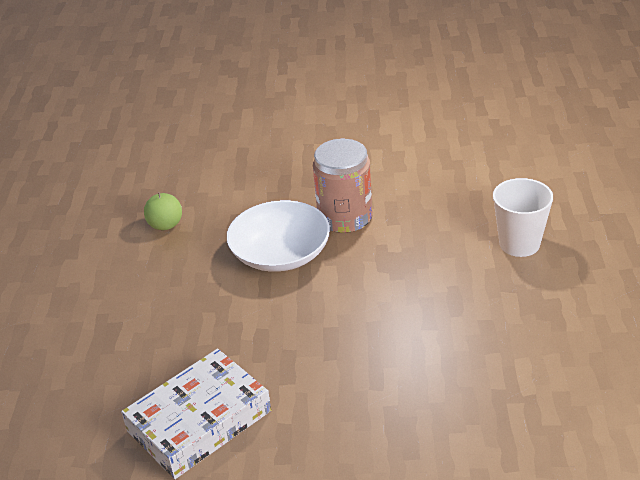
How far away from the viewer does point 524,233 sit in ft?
4.753

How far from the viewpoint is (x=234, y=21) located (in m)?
2.169

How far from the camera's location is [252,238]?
155.5 centimetres

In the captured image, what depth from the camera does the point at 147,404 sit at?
4.122ft

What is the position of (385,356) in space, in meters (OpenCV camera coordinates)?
(0.090, 0.160, 1.347)

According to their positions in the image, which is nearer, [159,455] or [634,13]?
[159,455]

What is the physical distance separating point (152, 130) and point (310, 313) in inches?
23.74

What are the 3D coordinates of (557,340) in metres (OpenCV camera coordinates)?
(0.326, 0.138, 1.346)

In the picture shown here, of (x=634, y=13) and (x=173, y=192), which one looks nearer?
(x=173, y=192)

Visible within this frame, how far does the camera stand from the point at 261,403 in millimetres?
1263

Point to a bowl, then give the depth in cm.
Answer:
[278,235], 156.4 cm

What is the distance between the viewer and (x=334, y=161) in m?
1.495

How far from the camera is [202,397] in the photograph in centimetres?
125.9

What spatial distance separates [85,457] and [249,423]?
21.2 centimetres

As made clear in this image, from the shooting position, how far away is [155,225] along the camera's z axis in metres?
1.577

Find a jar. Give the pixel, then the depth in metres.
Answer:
(343, 184), 1.495 metres

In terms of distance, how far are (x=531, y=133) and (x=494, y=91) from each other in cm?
15.7

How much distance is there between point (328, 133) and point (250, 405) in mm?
684

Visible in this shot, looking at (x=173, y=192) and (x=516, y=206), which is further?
(x=173, y=192)
